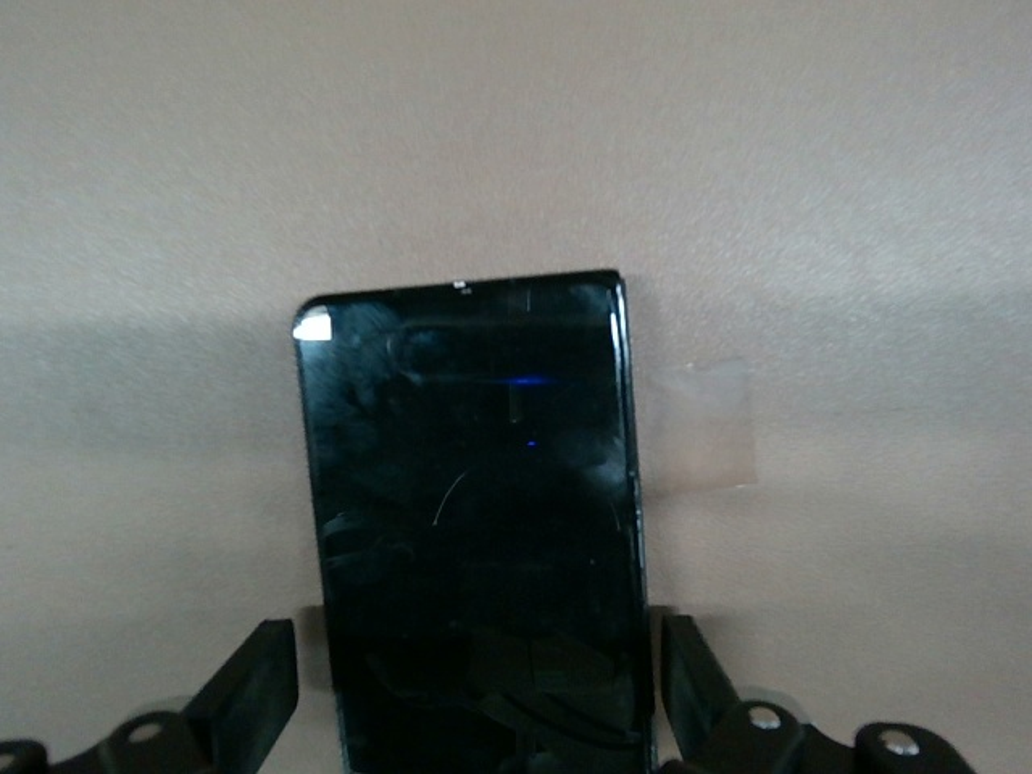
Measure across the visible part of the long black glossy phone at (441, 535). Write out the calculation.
Actual size ≈ 7.1 cm
Endpoints: (317, 545), (641, 520)
Size in pixels = √((641 - 317)² + (545 - 520)²) = 325 px
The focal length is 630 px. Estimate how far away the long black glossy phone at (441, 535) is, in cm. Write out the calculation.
Depth = focal length × actual size / size in pixels = 630 × 7.1 / 325 = 13.8 cm
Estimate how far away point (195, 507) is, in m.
0.15
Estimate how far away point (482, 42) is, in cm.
13.7
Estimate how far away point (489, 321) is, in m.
0.13
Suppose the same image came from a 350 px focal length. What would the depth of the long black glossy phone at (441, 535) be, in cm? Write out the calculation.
Depth = focal length × actual size / size in pixels = 350 × 7.1 / 325 = 7.6 cm
